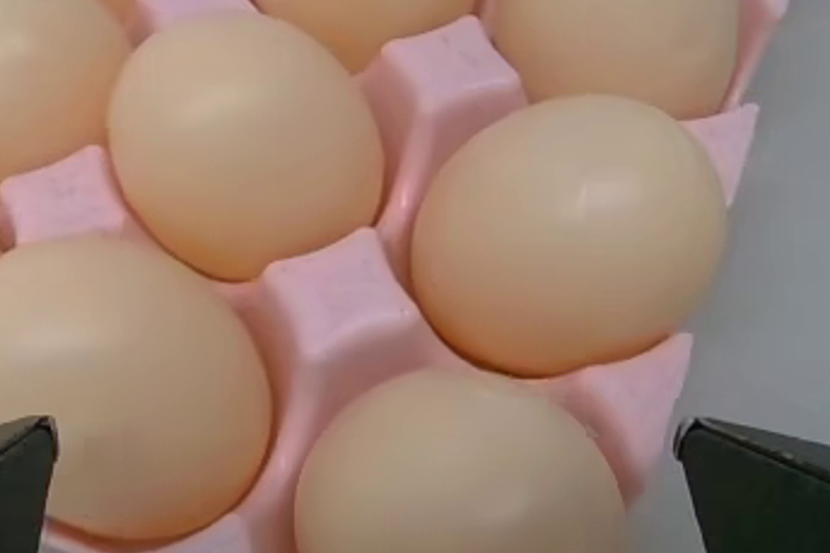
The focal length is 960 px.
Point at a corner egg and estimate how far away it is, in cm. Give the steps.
Location: (459, 520)
Opposite edges: (295, 528), (626, 528)
Span in pixels = 626 - 295 = 331 px
Real span ≈ 3.8 cm
Depth = focal length * real span / span in pixels = 960 * 3.8 / 331 = 11.0 cm
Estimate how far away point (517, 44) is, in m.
0.15
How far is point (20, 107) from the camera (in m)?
0.14
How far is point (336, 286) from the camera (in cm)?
12.9
